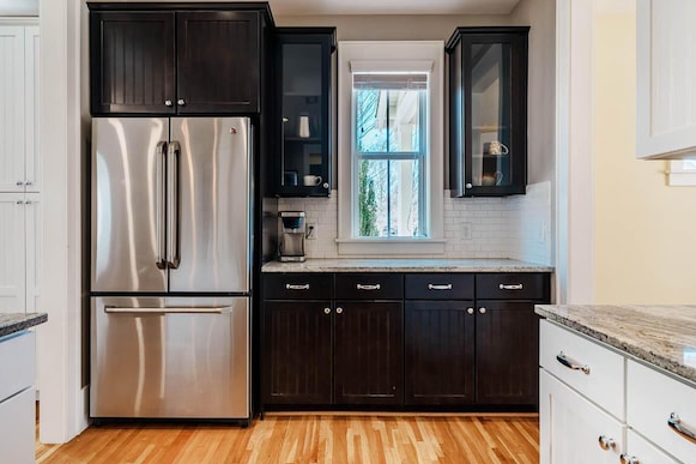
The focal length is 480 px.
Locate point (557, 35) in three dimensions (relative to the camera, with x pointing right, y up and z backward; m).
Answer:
(1.18, 1.11, -2.74)

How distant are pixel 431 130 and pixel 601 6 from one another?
1300 mm

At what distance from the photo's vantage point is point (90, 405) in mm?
2743

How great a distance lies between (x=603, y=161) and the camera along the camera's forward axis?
3.41m

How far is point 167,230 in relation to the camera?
268cm

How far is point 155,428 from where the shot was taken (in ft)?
9.08

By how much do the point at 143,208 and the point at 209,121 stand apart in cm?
61

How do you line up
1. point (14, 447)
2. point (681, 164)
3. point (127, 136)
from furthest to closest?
point (681, 164), point (127, 136), point (14, 447)

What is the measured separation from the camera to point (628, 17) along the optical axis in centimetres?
338

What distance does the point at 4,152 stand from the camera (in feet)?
9.89

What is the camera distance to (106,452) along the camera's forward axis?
8.09 feet

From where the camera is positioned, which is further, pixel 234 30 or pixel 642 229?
pixel 642 229

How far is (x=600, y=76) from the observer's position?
3387 mm

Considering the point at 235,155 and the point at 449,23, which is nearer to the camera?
the point at 235,155

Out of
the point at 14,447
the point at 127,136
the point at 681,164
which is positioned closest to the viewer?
the point at 14,447

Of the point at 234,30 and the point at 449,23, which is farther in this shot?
the point at 449,23

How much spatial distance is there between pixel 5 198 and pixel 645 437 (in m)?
3.48

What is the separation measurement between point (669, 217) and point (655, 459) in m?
2.83

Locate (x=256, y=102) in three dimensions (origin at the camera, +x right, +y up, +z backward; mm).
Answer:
(-534, 758, -2816)

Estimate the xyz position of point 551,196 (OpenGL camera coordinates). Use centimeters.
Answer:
(119, 21, -286)

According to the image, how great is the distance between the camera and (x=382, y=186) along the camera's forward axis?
3.59 meters

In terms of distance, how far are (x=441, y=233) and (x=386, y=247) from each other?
413 mm

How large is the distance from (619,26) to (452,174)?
1.53m
